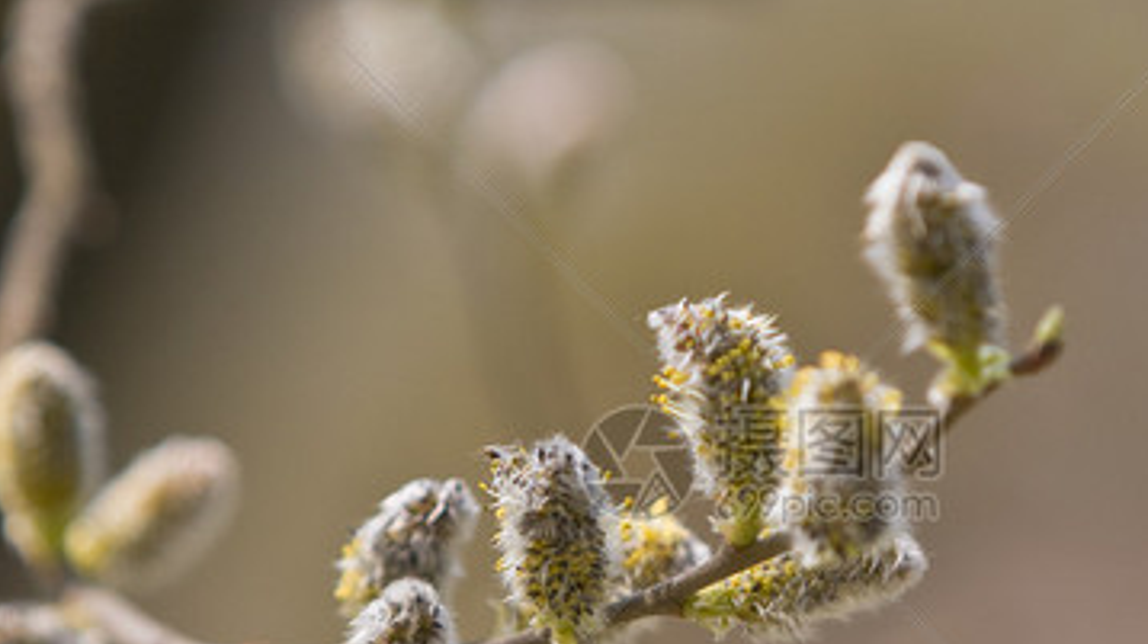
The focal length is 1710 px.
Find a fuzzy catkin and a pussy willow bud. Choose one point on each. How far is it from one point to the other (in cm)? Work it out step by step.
Fuzzy catkin: at (726, 402), depth ≈ 17.3 cm
Pussy willow bud: at (941, 264), depth ≈ 16.8 cm
Gap across the image ≈ 2.5 cm
Depth gap = 17.3 − 16.8 = 0.5 cm
Total distance = √(gap across the image² + depth gap²) = √(2.5² + 0.5²) = 2.5 cm
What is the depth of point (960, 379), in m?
0.172
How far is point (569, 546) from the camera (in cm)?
18.0
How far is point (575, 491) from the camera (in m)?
0.180
